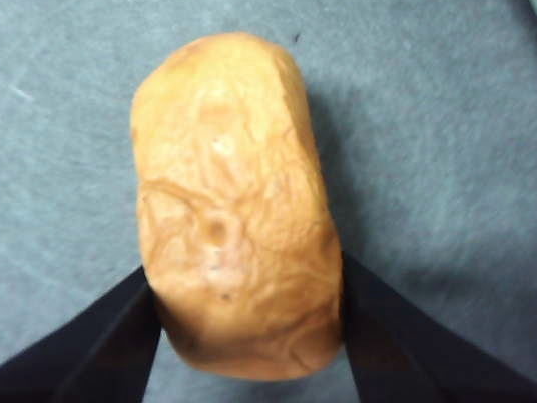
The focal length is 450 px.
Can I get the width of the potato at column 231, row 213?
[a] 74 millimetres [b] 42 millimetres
[b] 42 millimetres
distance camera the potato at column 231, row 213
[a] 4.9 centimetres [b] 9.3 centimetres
[b] 9.3 centimetres
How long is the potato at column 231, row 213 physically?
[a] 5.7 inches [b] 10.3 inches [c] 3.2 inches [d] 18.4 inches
[c] 3.2 inches
